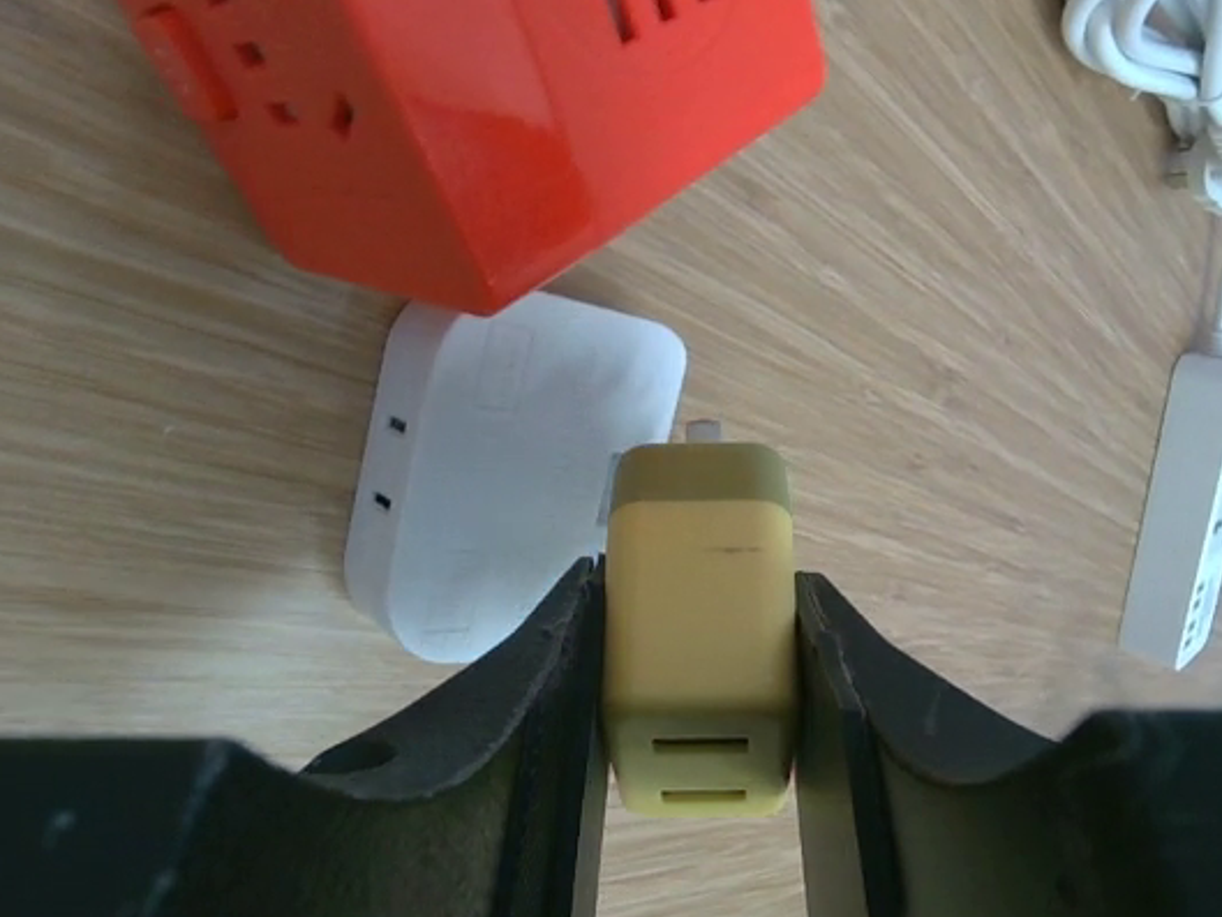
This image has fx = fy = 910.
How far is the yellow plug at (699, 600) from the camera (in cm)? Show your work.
Physical size: about 5.4 cm
Endpoints: (699, 442), (699, 816)
Size in pixels = 816 - 442 = 374 px
Depth = focal length * physical size / size in pixels = 910 * 5.4 / 374 = 13.1 cm
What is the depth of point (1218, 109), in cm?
30.2
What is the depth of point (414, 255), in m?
0.10
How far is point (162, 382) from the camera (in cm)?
12.5
